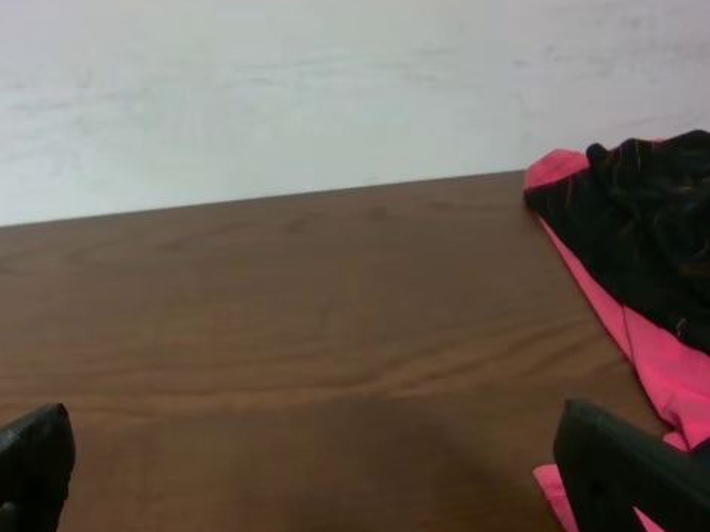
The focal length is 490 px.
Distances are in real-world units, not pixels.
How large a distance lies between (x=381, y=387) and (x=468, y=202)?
297 mm

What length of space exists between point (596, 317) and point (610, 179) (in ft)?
0.61

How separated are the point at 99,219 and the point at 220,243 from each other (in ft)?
0.62

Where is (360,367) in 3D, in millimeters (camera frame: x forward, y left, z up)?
(344, -3, -70)

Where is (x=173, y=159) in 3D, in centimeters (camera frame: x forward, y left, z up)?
(56.3, 21.5, 12.6)

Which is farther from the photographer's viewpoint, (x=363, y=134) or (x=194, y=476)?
(x=363, y=134)

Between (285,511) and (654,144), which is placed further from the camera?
(654,144)

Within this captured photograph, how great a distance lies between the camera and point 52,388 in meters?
0.33

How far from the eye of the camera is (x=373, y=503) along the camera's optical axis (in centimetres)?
25.8

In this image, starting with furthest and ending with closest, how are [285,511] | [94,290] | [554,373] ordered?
[94,290] → [554,373] → [285,511]

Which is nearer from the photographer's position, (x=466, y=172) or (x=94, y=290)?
(x=94, y=290)

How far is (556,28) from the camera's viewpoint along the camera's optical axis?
54.6cm

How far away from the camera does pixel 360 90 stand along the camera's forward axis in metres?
0.55

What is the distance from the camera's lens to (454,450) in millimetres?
284

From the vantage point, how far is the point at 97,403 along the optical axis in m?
0.32

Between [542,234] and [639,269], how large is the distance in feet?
0.33

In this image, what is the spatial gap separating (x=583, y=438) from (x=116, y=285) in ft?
1.46

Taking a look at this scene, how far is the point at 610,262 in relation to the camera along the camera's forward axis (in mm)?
422

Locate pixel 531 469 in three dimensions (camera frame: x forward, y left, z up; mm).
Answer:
(274, -94, -109)

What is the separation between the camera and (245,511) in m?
0.26

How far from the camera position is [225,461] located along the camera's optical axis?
0.28 m

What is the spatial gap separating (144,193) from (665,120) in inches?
24.89

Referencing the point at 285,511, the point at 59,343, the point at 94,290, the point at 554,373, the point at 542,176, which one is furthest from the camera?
the point at 542,176
